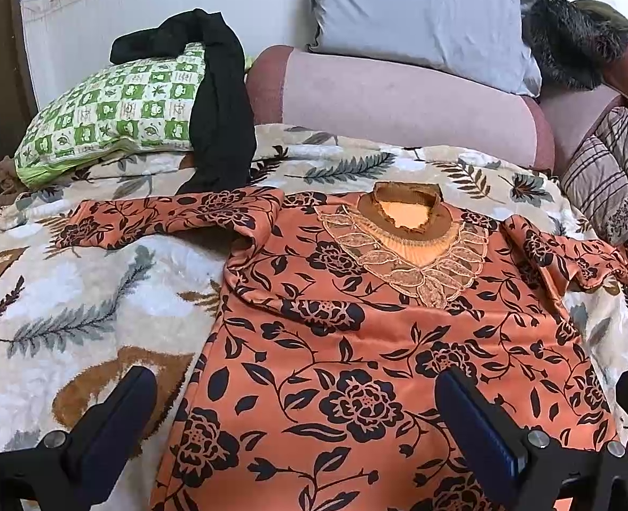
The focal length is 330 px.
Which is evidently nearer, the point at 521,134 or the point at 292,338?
the point at 292,338

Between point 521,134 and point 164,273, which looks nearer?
point 164,273

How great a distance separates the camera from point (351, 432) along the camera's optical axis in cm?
24.9

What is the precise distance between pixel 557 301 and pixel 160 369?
1.640 feet

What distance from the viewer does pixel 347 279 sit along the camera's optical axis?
38.9 cm

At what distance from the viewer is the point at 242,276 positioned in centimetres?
36.1

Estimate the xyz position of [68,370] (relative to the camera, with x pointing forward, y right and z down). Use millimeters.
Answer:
(257, -256, 117)

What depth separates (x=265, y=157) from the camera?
1.978ft

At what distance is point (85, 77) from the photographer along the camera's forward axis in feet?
2.65

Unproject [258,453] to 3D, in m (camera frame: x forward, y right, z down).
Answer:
(0.228, -0.043, 0.159)

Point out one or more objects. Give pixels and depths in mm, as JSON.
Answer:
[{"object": "leaf-print blanket", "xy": [45, 303], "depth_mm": 319}, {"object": "green pillow", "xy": [109, 116], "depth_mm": 485}]

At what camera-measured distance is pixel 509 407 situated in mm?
266

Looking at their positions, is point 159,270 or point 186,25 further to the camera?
point 186,25

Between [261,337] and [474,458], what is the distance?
264 millimetres

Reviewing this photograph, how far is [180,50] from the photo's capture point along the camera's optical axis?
573mm

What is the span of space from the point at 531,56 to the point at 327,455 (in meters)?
1.08

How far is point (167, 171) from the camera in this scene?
551 mm

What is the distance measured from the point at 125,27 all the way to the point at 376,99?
828 mm
